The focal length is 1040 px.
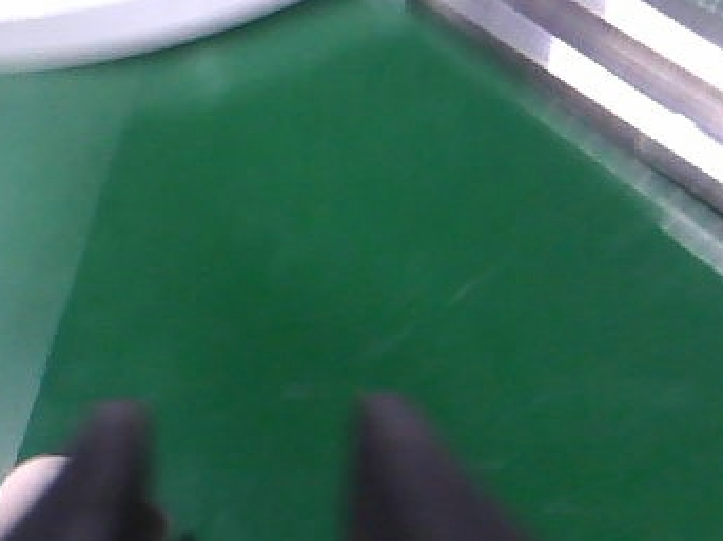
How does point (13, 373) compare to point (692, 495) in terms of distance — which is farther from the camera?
point (13, 373)

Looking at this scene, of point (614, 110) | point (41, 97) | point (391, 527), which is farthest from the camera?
point (41, 97)

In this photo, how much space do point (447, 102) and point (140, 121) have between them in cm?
13.8

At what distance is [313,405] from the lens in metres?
0.37

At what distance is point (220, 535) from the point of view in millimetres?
342

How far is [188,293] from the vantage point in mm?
403

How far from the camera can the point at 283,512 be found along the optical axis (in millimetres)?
345

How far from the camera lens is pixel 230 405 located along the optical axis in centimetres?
37.1

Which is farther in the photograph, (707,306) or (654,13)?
(654,13)

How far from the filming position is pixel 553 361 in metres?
0.37

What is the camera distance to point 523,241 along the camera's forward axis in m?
0.40

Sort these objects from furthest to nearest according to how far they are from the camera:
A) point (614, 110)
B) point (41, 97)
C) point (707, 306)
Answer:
point (41, 97) > point (614, 110) > point (707, 306)

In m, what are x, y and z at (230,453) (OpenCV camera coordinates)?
(-0.045, 0.063, 0.360)

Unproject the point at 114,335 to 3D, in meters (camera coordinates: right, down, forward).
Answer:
(-0.094, 0.025, 0.394)

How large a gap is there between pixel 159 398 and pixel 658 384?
6.72 inches

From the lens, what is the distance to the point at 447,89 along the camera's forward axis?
0.46m

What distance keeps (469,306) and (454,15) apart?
17.5cm

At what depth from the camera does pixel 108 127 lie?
46.5cm

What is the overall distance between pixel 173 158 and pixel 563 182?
0.16 meters

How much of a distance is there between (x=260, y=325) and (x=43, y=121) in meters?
0.16

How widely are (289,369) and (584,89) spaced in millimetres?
182

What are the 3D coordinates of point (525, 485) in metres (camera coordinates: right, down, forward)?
(0.051, 0.068, 0.344)

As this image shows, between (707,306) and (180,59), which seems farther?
(180,59)
